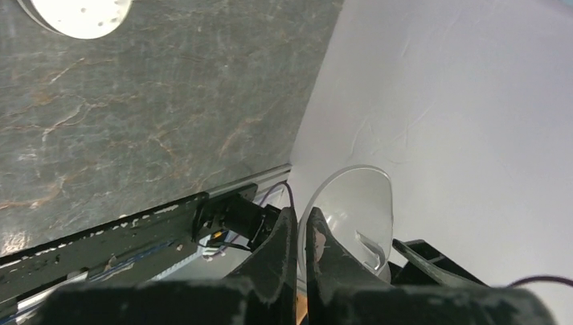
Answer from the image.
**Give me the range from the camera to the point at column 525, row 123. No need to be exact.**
0.71 meters

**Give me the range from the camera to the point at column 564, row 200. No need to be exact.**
0.70 meters

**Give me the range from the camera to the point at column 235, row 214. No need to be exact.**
0.62 meters

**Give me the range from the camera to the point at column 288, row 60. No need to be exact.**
0.64 meters

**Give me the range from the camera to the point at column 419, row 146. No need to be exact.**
0.79 meters

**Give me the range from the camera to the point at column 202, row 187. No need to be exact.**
0.54 meters

